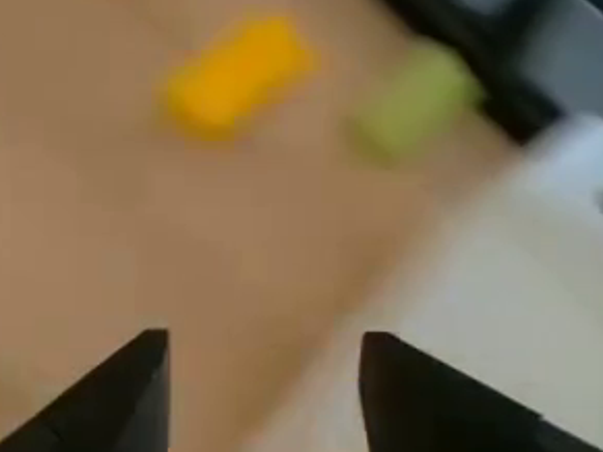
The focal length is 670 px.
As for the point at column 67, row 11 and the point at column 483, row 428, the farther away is the point at column 67, row 11.
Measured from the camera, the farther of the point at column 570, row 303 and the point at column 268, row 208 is the point at column 570, row 303.
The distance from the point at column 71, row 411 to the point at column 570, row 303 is thirty-one centimetres.
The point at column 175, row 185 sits twenty-eight centimetres from the camera.
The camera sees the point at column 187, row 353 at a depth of twenty-seven centimetres.
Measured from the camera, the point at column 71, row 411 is seven centimetres away.
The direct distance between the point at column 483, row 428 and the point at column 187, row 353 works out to twenty centimetres.
